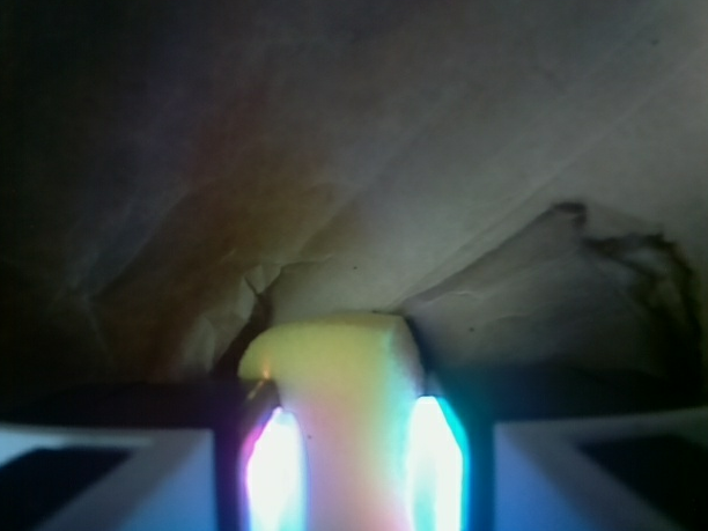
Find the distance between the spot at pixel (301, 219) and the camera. ~2.7in
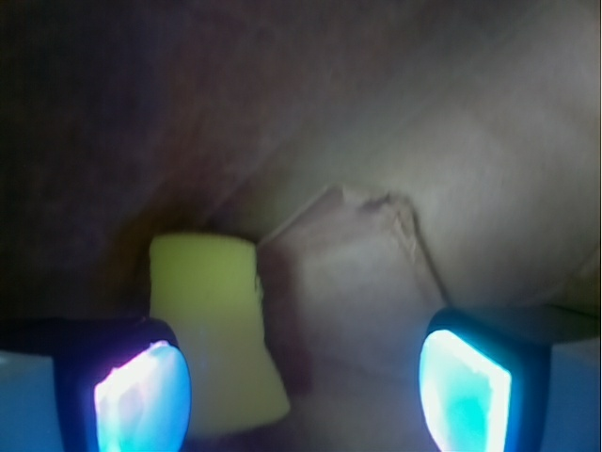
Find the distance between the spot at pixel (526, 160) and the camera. ~3.0in
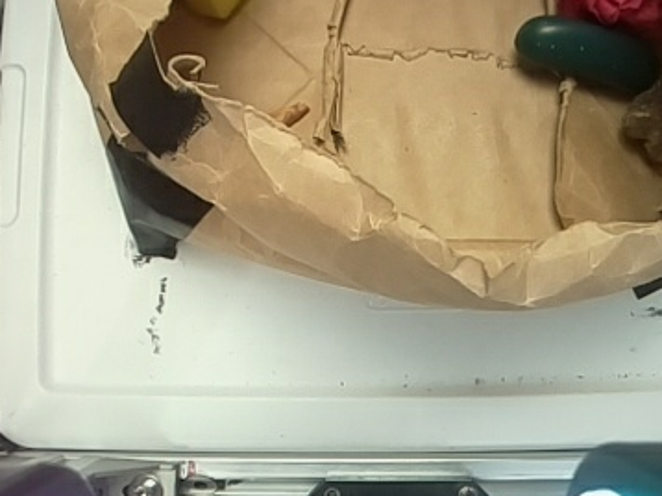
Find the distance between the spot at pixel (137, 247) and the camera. ~11.3in
